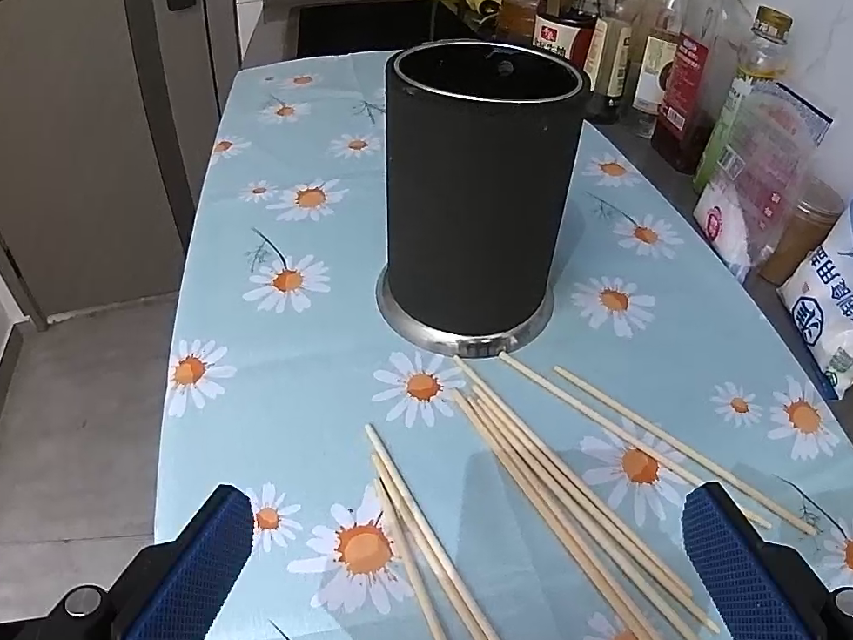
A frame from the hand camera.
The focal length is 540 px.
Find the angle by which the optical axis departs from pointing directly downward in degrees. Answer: 44
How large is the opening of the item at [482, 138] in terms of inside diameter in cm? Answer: 10.0
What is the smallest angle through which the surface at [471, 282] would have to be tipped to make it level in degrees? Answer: 89
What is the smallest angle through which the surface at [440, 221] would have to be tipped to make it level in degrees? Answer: 90
